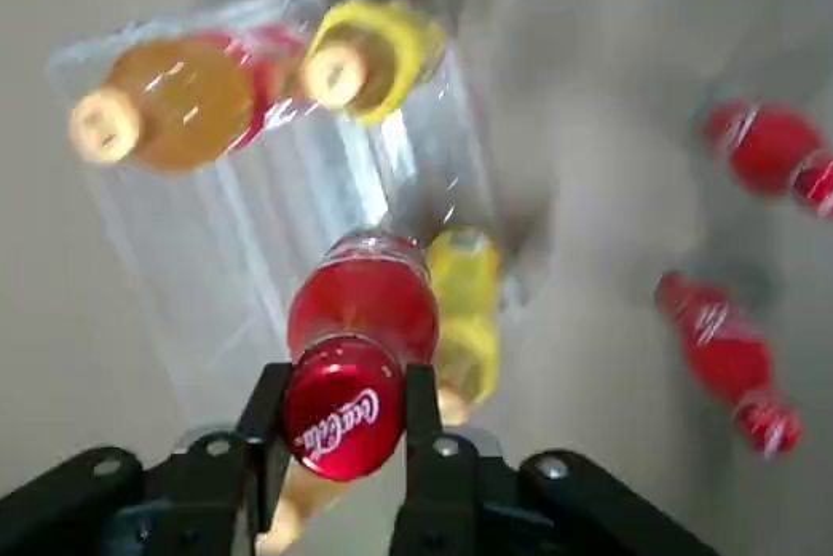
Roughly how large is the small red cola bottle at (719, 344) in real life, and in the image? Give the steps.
True span ≈ 15.2 cm
Edges: (664, 274), (796, 440)
Span in pixels = √((796 - 664)² + (440 - 274)²) = 212 px
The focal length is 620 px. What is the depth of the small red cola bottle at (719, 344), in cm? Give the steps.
Distance = focal length · true span / span in pixels = 620 · 15.2 / 212 = 44.5 cm
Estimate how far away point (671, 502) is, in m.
0.56
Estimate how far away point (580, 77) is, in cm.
47.5
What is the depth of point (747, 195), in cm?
47.4
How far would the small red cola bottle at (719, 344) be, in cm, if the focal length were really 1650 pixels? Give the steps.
Distance = focal length · true span / span in pixels = 1650 · 15.2 / 212 = 118.3 cm
